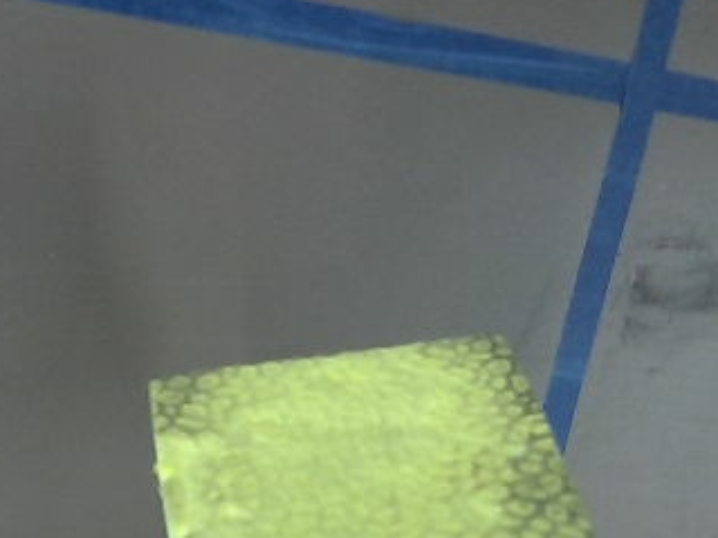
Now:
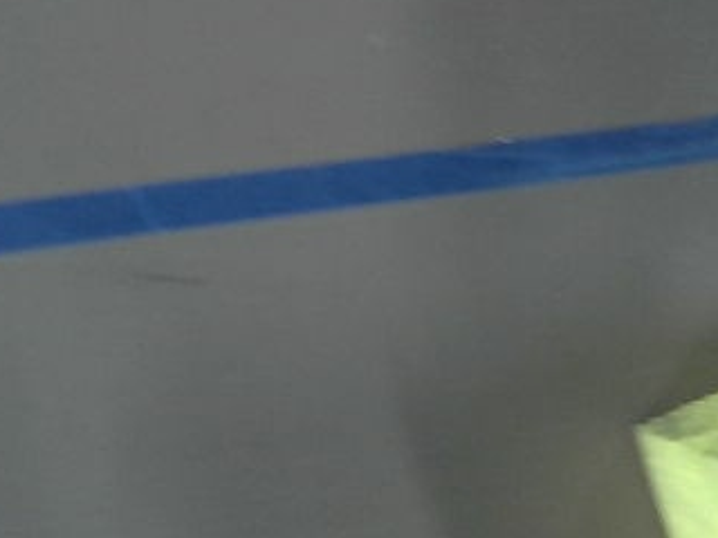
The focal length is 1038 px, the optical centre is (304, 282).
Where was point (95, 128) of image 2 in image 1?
out of view
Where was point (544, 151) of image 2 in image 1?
[249, 3]
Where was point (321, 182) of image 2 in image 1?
out of view
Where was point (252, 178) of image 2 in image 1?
out of view
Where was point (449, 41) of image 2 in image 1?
out of view
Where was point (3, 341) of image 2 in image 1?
out of view
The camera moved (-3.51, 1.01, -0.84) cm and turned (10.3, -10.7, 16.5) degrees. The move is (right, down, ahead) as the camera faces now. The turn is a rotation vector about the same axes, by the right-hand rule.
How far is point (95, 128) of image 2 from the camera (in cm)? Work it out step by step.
In image 1: out of view, so can't triangulate
Depth ≈ 21.5 cm
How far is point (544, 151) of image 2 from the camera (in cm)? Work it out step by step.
In image 1: (249, 3)
Lens distortion: small
Without the rotation = (249, 3) rotated by (-10.3, 10.7, -16.5) degrees = (391, 192)
Disparity in x = 391 - 544 = -153 px
Pixels from centre = 391 - 304 = 87 px
Depth = (focal length × move right - pixels from centre × move ahead) / disparity = (1038 × (-3.51) - 87 × (-0.84)) / (-153) = (-3643.38 - (-73.08)) / (-153) = -3570.3 / (-153) = 23.3 cm
